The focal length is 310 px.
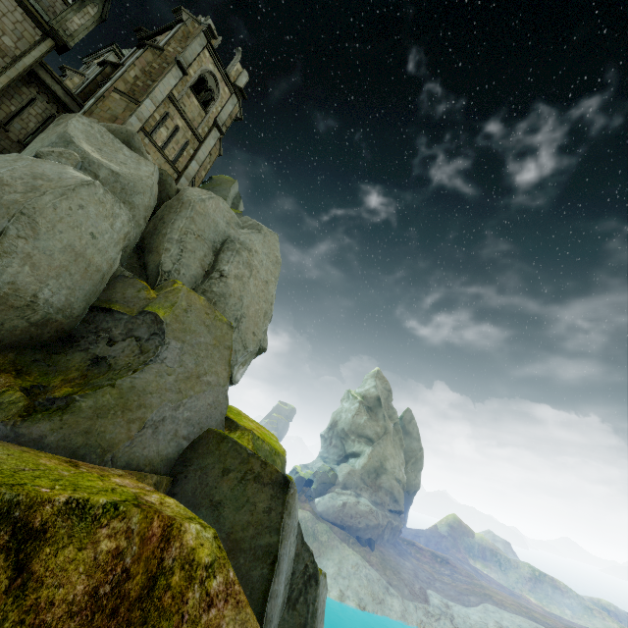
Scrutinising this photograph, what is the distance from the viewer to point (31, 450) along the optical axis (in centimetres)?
702

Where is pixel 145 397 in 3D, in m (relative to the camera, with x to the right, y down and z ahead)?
(-5.05, 2.52, 9.42)

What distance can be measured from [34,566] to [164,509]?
2.13 metres

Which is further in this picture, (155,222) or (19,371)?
(155,222)

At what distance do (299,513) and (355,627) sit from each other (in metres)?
14.3

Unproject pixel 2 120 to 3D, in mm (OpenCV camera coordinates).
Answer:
(-14945, -9296, 15062)

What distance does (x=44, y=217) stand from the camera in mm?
8812

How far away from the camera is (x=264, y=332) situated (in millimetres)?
21828

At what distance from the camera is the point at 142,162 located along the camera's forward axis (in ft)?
49.6

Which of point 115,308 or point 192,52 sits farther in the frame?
point 192,52

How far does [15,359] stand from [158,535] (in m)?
7.33

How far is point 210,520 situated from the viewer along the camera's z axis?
8523 mm

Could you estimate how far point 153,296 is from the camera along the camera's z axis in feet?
39.0

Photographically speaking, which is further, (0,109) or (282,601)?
(0,109)

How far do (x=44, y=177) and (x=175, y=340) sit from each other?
6218 mm

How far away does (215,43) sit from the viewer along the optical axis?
2441 centimetres

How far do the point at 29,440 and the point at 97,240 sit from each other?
622 centimetres

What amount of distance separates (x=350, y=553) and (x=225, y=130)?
158 feet

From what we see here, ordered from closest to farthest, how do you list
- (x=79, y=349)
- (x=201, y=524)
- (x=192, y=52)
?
(x=201, y=524), (x=79, y=349), (x=192, y=52)

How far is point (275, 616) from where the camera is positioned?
26.6ft

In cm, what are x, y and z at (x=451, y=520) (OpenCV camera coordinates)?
(2843, 4259, 6475)

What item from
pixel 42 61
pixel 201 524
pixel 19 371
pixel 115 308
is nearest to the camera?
pixel 201 524

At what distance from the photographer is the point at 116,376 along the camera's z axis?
941 centimetres
